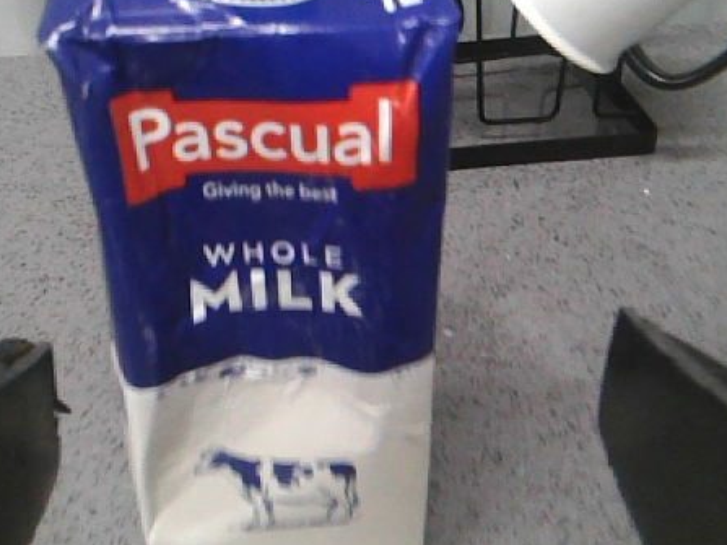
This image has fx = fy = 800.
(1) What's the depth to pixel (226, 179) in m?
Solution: 0.148 m.
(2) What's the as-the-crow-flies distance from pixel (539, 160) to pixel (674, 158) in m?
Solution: 0.072 m.
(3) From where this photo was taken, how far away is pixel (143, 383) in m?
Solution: 0.170 m.
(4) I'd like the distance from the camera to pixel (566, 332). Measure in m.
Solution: 0.341 m.
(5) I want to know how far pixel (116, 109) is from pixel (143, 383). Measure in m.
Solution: 0.062 m.
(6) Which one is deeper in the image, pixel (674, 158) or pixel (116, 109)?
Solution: Pixel (674, 158).
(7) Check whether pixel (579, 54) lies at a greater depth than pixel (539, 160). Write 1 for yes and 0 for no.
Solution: 0
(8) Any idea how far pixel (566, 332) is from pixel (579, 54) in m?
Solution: 0.135 m.
